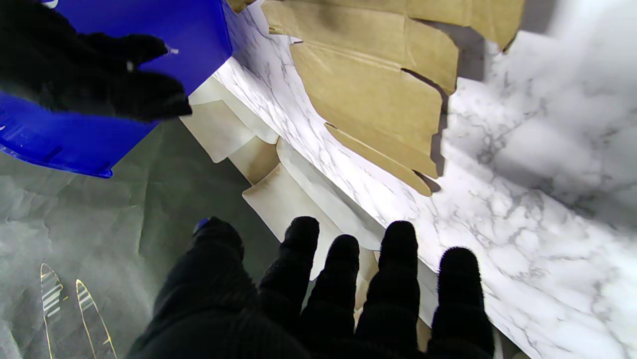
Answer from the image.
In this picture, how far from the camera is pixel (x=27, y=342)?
~0.620 metres

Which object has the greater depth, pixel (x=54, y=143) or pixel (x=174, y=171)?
pixel (x=174, y=171)

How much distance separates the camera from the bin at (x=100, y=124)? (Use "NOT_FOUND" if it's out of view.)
~0.290 metres

